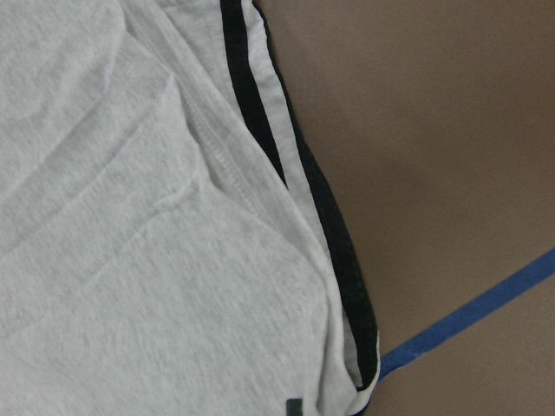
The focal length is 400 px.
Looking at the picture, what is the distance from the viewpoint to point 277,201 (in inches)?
7.73

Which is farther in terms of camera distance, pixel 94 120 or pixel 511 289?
pixel 94 120

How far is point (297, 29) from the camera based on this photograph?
7.60 inches

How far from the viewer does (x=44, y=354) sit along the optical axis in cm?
22.3

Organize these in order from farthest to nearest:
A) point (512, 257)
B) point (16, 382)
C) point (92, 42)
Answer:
point (16, 382), point (92, 42), point (512, 257)

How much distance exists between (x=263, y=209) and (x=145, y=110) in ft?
0.262

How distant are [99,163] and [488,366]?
0.220 m

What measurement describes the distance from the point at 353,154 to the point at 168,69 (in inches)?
4.02

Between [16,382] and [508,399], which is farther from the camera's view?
[16,382]

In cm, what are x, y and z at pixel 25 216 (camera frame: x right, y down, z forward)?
(-14.0, 0.5, 22.2)

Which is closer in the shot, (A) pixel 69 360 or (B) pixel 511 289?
(B) pixel 511 289

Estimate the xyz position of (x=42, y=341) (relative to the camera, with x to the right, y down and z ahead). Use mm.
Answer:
(-132, 75, 224)

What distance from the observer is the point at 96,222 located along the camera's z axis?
215mm

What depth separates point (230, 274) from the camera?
0.202m

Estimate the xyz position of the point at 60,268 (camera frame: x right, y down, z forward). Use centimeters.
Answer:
(-12.0, 3.4, 22.1)

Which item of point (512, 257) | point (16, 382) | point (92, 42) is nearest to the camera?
point (512, 257)

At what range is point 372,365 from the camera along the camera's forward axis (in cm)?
19.3

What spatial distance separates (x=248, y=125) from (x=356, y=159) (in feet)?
0.183

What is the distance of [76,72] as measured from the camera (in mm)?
211

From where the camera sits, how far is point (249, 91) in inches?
7.81

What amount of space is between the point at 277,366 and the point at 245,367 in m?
0.017

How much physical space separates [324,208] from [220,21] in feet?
0.346

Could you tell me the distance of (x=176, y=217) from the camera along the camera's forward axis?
207mm
